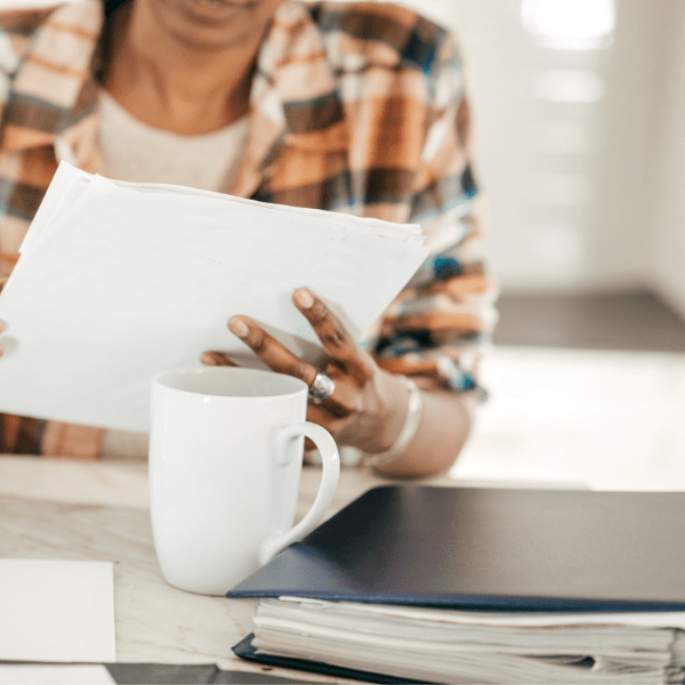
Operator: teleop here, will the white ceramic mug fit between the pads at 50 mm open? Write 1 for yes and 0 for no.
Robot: 0
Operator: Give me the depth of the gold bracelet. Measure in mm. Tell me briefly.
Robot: Approximately 874 mm.
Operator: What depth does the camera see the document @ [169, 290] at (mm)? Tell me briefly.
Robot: 695 mm or so.
